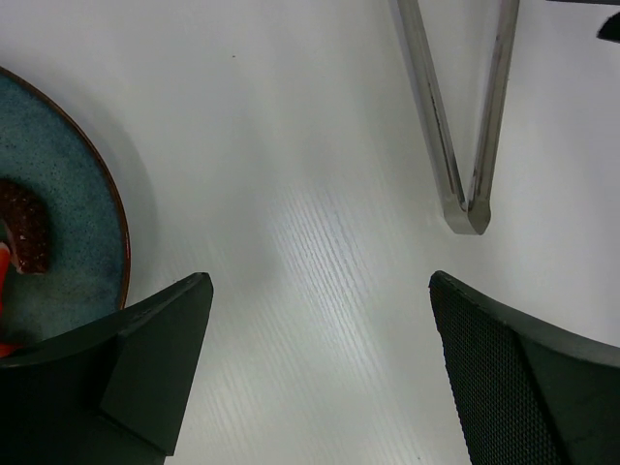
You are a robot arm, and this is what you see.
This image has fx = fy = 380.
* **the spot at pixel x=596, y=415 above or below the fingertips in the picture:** Below.
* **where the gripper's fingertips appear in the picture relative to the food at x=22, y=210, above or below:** Below.
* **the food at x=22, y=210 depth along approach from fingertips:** 4.4 centimetres.
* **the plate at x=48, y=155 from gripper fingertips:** 15.8 centimetres.
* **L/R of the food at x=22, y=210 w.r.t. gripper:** Left.
